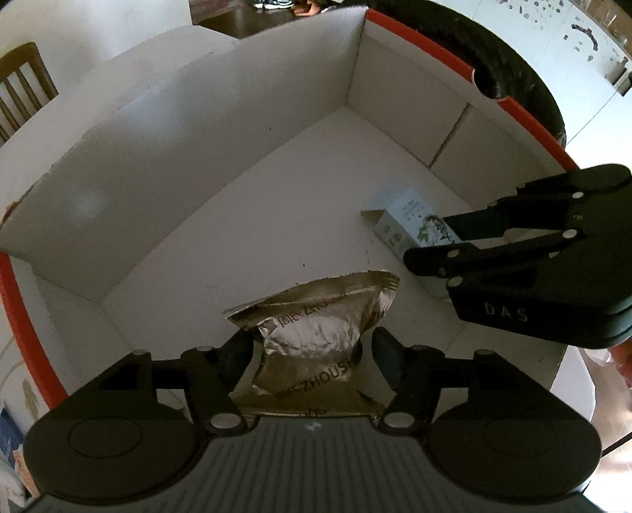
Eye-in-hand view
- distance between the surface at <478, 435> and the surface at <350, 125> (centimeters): 25.1
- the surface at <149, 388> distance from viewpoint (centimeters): 6.8
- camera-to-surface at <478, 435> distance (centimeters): 4.8
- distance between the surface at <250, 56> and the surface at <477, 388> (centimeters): 18.3
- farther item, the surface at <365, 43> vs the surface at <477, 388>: surface at <365, 43>
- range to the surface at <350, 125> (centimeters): 24.2
